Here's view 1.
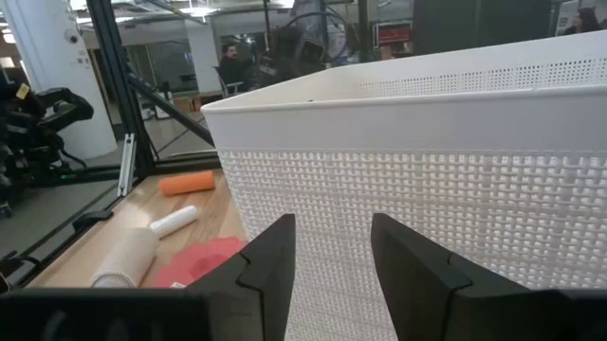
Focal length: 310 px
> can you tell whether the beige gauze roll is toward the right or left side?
left
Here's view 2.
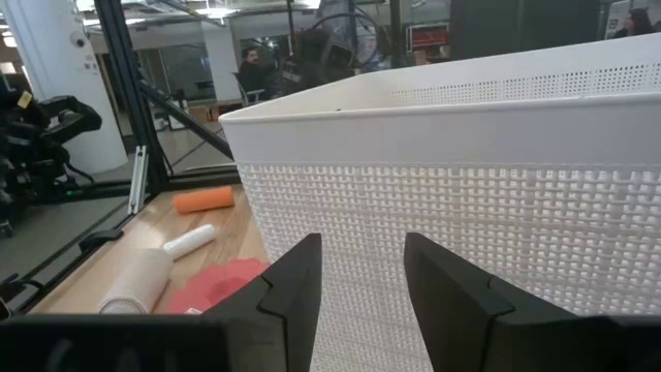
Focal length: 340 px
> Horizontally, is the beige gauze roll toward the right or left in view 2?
left
